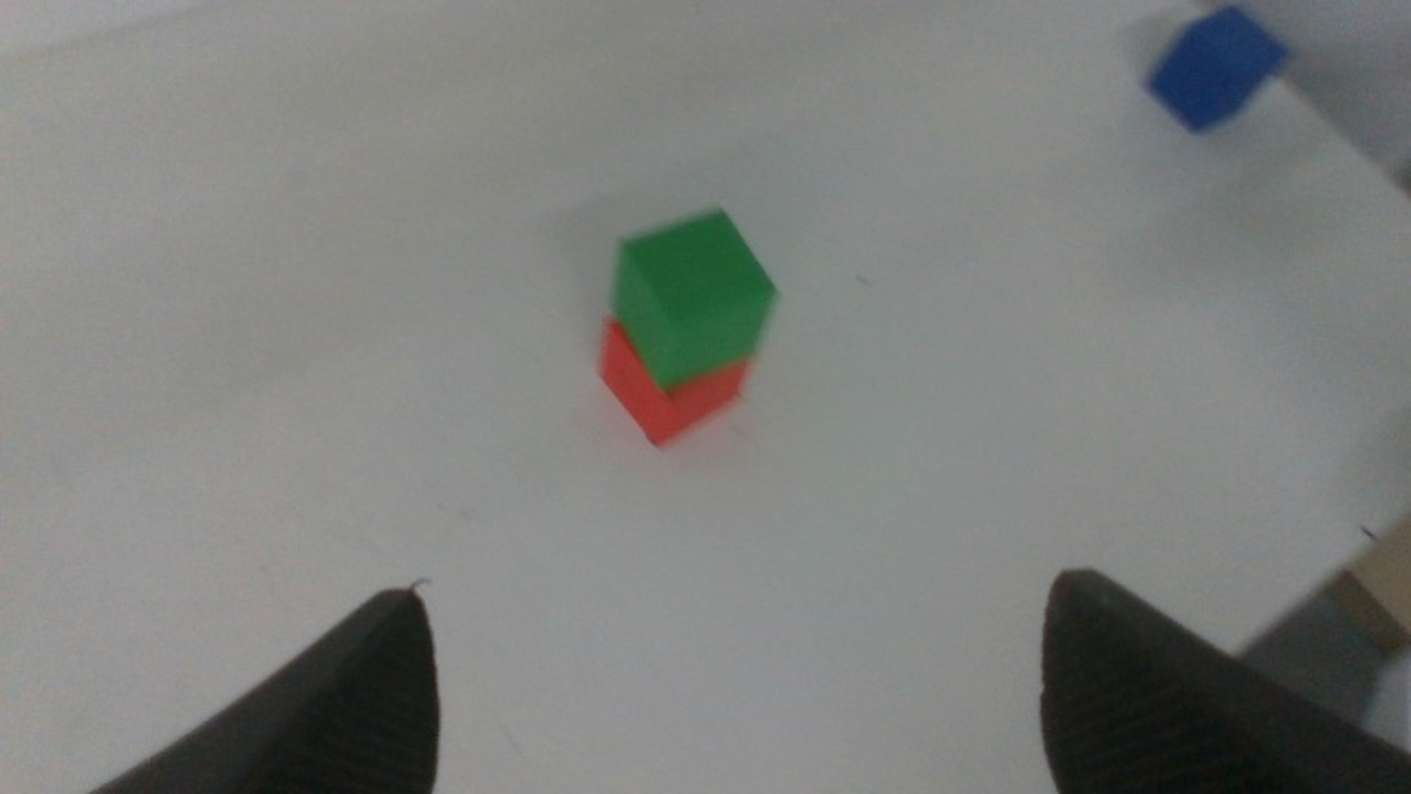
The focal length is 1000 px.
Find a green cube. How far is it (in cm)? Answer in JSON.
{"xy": [693, 296], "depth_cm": 40.1}
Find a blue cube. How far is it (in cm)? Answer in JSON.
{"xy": [1222, 58], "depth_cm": 59.7}
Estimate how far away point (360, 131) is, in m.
0.562
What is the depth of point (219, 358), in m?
0.473
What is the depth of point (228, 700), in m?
0.398
